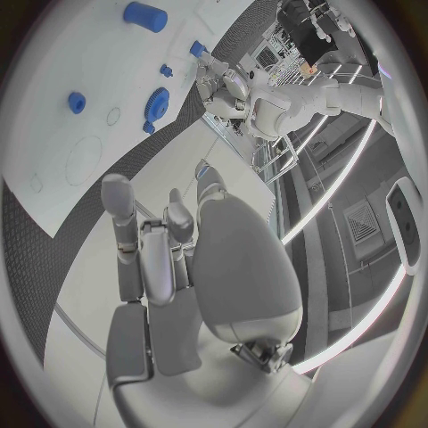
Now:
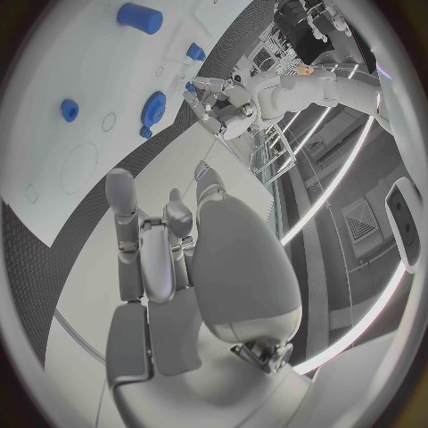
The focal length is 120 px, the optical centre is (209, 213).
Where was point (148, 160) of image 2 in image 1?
[150, 156]
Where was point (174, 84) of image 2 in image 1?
[177, 80]
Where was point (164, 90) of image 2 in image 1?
[167, 86]
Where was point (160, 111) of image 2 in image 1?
[162, 107]
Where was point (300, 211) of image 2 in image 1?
[301, 211]
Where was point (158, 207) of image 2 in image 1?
[159, 204]
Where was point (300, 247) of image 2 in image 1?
[301, 247]
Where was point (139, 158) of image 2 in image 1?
[142, 153]
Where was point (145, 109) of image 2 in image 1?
[149, 104]
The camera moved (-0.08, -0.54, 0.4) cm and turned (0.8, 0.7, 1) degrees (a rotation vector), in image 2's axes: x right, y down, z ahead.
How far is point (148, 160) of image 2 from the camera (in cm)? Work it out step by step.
Match in image 1: (150, 156)
Lens distortion: too large to triangulate
Estimated depth: about 36.4 cm
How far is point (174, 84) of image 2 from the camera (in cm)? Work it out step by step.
Match in image 1: (177, 80)
Lens distortion: too large to triangulate
Estimated depth: about 18.5 cm
